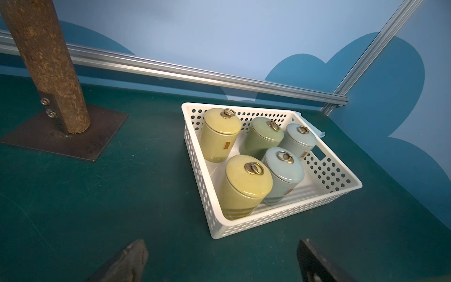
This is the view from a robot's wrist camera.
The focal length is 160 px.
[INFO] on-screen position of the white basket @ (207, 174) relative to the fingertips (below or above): above
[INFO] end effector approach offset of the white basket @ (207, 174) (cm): 12.4
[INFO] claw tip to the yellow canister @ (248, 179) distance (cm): 13.9
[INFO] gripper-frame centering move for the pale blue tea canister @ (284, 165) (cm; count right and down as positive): 10.6, 5.1
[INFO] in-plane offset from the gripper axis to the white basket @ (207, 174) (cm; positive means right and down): -2.1, 3.9
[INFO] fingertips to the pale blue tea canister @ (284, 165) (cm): 20.6
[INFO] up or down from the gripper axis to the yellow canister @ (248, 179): down
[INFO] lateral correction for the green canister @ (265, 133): right
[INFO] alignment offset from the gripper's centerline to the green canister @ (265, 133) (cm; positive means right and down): 9.1, 2.8
